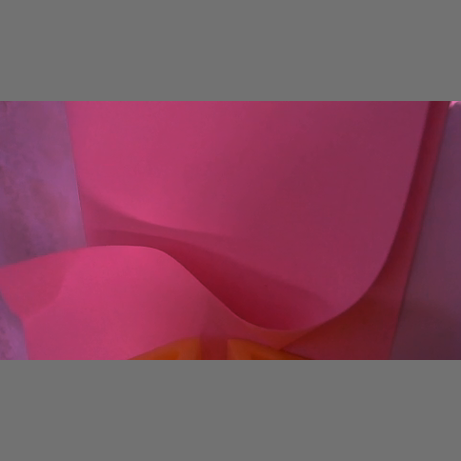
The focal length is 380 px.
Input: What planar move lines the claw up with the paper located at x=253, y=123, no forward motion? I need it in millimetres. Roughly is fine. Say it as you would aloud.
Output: Seven millimetres right, fifty-seven millimetres up
